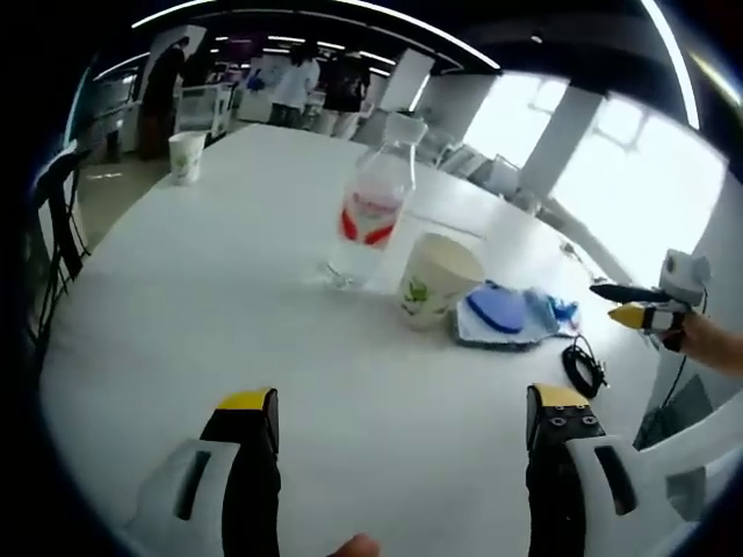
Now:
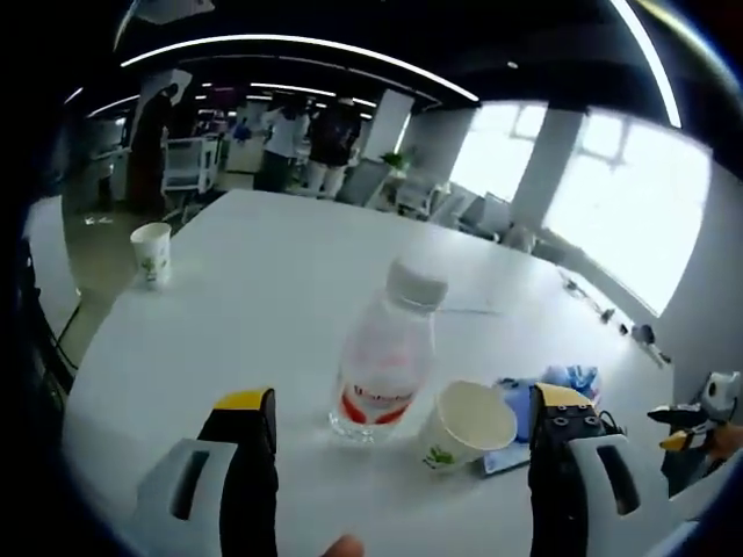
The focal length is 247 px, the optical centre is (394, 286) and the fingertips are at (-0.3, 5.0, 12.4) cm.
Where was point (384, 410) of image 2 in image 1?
[373, 222]
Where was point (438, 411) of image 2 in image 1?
[416, 251]
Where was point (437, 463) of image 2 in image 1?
[413, 305]
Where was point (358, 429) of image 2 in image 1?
[348, 270]
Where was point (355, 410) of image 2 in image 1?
[350, 223]
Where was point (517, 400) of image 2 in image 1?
[495, 296]
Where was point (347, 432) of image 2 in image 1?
[339, 279]
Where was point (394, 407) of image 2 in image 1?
[381, 222]
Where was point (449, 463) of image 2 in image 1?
[424, 301]
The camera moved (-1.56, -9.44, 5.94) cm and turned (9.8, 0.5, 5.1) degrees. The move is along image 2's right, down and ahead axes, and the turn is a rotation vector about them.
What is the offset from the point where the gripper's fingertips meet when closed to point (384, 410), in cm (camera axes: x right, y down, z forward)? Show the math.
Same point in image 1: (373, 222)
Lens distortion: too large to triangulate
Estimated depth ~ 14.4 cm
Right of the camera ~ -0.6 cm
Down from the camera ~ 7.9 cm
From the fingertips = (right, down, depth) - fingertips = (-0.6, 7.9, 14.4) - (-0.3, 5.0, 12.4) = (-0.3, 2.9, 2.0) cm
If I closed now, would that point be between the fingertips? no
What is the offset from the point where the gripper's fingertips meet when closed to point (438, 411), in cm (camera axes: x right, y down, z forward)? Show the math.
Same point in image 1: (416, 251)
Lens distortion: too large to triangulate
Estimated depth ~ 16.4 cm
Right of the camera ~ 3.2 cm
Down from the camera ~ 9.3 cm
From the fingertips = (right, down, depth) - fingertips = (3.2, 9.3, 16.4) - (-0.3, 5.0, 12.4) = (3.5, 4.3, 4.0) cm
If I closed now, would that point be between the fingertips? no
